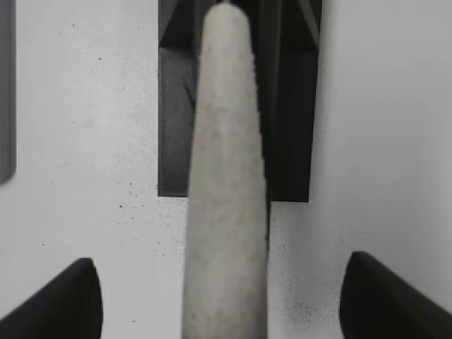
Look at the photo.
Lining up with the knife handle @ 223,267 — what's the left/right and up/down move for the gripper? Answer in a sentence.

Correction is 1 mm to the left and 24 mm up.

